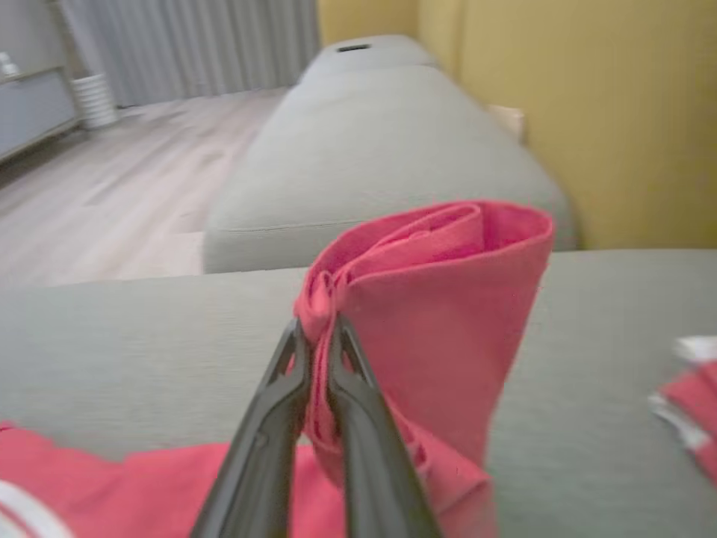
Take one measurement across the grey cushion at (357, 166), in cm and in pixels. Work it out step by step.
True size ≈ 50.1 cm
Opposite edges: (232, 174), (530, 155)
Apparent size = √((530 - 232)² + (174 - 155)²) = 299 px
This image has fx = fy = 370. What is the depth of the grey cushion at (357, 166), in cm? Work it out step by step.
Distance from the camera = focal length · true size / apparent size = 370 · 50.1 / 299 = 62.0 cm
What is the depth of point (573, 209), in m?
0.531
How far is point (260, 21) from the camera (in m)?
3.064
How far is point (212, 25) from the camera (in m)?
3.111
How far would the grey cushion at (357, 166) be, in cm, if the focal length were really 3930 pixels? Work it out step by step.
Distance from the camera = focal length · true size / apparent size = 3930 · 50.1 / 299 = 658.5 cm
